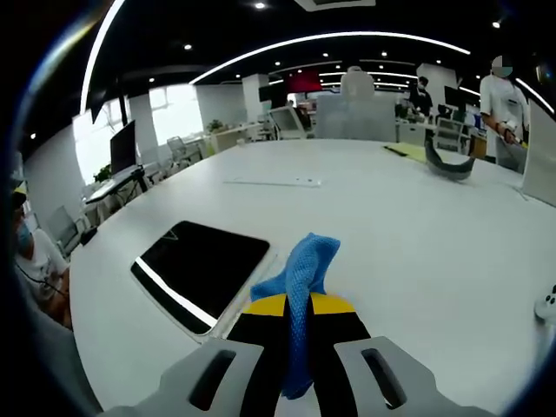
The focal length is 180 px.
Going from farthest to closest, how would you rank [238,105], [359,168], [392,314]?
1. [238,105]
2. [359,168]
3. [392,314]

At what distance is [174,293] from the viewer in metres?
0.185

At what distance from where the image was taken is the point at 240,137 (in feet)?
12.380

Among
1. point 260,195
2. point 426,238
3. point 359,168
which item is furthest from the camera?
point 359,168

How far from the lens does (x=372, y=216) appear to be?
0.283 m

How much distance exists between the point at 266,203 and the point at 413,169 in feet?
1.423

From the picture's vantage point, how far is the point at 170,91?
3454 mm

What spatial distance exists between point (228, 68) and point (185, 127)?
2.166 meters

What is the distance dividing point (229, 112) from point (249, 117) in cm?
76.2

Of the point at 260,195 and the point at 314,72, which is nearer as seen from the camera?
the point at 260,195

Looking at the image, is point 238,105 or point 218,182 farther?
point 238,105

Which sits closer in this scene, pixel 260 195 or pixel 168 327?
pixel 168 327

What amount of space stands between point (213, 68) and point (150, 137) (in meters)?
2.409

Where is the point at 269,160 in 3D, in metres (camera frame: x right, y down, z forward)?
(-0.076, -0.198, 0.655)

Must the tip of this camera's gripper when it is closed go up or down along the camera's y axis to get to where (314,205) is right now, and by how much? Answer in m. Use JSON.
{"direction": "up", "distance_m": 0.071}

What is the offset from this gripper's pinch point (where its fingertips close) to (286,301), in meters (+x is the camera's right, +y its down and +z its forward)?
(-0.014, -0.005, -0.030)

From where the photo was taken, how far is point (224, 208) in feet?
1.228

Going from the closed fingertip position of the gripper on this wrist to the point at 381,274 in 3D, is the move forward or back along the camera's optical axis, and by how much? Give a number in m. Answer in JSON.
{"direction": "forward", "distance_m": 0.057}

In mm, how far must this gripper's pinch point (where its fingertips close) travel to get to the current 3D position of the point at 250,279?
96

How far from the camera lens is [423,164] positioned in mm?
484

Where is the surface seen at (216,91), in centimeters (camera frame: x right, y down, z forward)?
(-245.9, -408.3, 477.2)

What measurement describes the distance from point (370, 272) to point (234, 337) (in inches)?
6.83

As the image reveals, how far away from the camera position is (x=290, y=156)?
2.176 ft

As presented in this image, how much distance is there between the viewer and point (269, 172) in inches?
21.04

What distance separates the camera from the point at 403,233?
236 mm

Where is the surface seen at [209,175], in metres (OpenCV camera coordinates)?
(-0.291, -0.137, 0.610)

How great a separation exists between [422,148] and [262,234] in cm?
85.4
